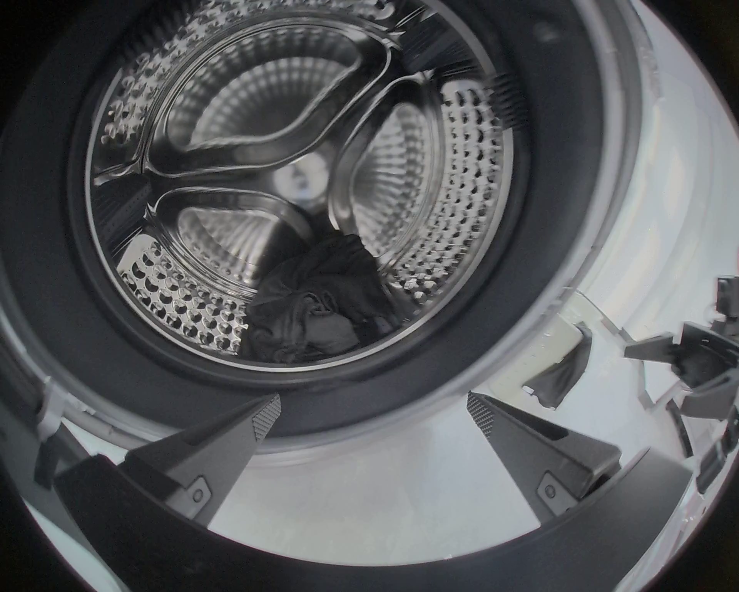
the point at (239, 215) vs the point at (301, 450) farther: the point at (239, 215)
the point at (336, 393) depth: 20 cm
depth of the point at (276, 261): 34 cm
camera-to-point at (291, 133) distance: 21 cm
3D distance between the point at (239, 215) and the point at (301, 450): 33 cm
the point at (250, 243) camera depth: 30 cm
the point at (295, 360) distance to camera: 22 cm
